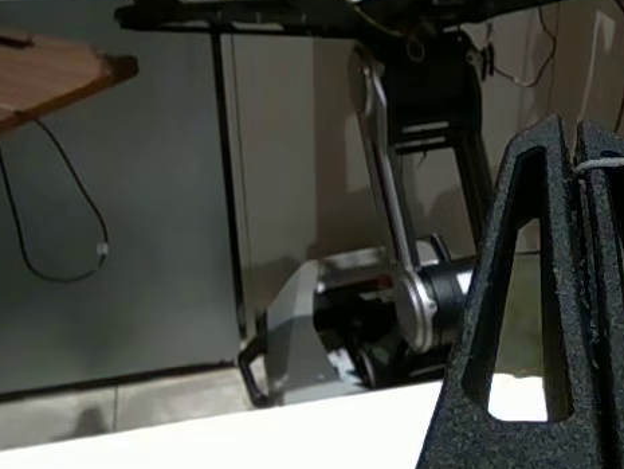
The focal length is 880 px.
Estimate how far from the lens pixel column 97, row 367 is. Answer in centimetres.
192.1 centimetres

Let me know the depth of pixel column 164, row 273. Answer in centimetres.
184.8 centimetres

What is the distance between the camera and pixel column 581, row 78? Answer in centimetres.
164.7 centimetres

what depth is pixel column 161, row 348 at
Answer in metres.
1.924 metres

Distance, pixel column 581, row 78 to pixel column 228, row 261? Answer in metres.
0.805 metres

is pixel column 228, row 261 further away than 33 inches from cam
yep

